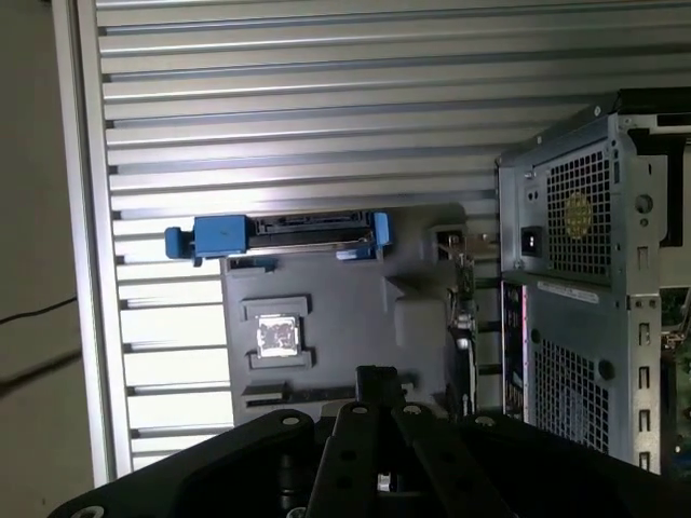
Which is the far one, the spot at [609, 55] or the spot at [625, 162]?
The spot at [609, 55]
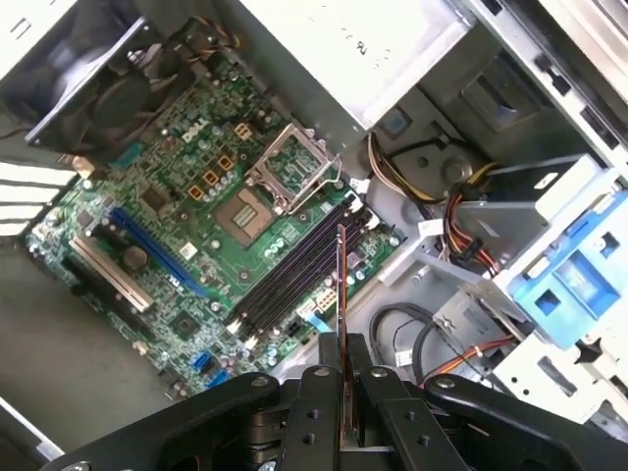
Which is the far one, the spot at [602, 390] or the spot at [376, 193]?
The spot at [376, 193]
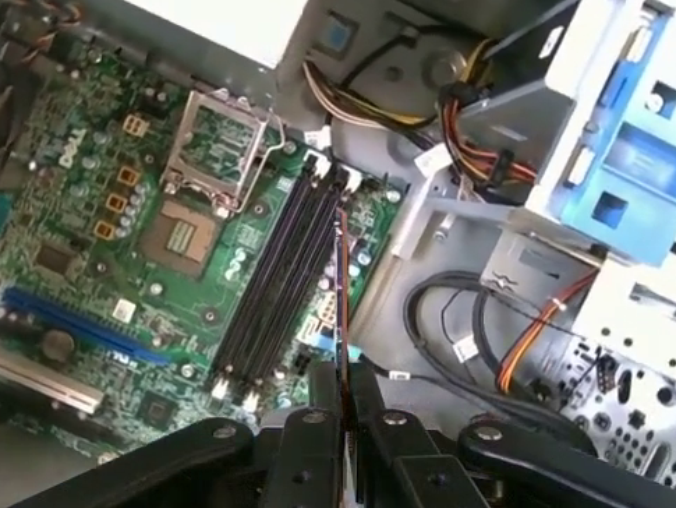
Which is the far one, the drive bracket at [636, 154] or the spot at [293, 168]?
The spot at [293, 168]
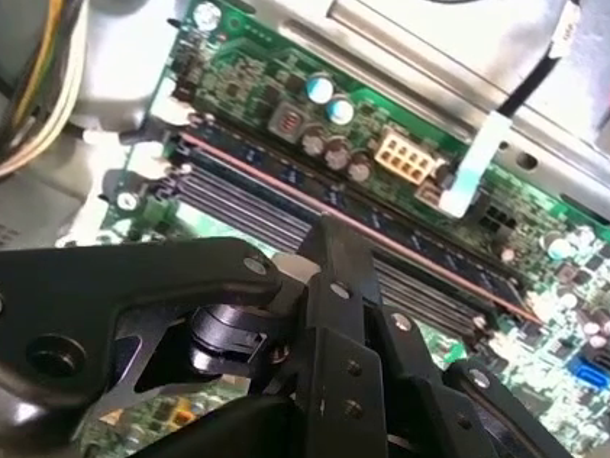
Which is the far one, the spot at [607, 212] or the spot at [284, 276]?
The spot at [607, 212]
